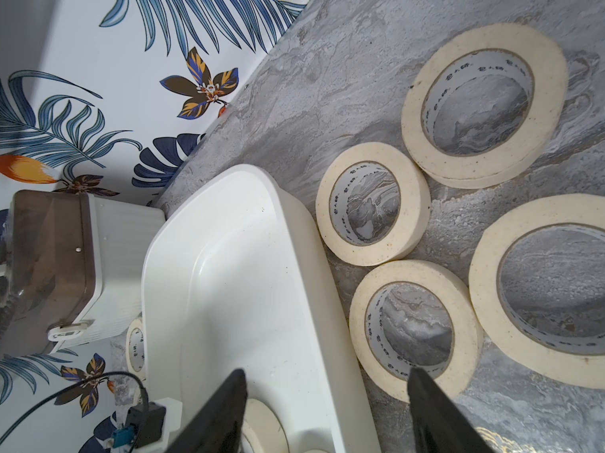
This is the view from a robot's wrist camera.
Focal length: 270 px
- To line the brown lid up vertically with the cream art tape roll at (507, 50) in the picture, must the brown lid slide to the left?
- no
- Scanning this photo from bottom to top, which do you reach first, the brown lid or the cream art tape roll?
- the brown lid
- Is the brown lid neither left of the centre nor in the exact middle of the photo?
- no
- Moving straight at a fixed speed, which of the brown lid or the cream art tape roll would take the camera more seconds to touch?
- the brown lid
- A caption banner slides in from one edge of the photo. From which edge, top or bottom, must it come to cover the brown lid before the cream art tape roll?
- bottom
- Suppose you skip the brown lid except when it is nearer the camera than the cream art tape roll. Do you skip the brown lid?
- yes
